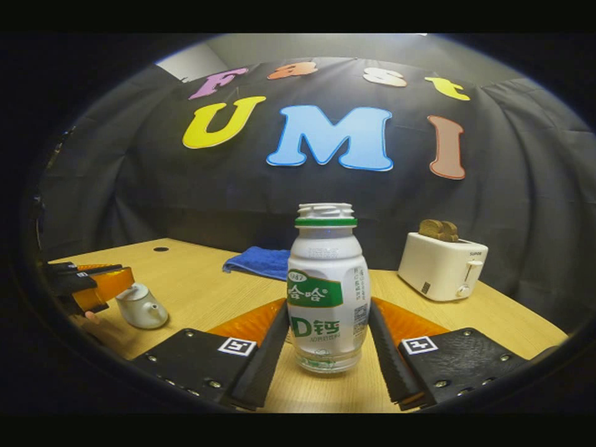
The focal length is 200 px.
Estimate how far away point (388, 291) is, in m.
0.425
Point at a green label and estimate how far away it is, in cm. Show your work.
Pixel: (326, 292)
Edges: (287, 286), (341, 294)
Size in the image = √((341 - 287)² + (294 - 286)²) = 55 px
Physical size ≈ 3.4 cm
Depth = focal length · physical size / size in the image = 200 · 3.4 / 55 = 12.4 cm
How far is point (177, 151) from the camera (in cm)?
54.9
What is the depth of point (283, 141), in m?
0.520
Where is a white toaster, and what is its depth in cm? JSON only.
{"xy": [442, 267], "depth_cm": 34.0}
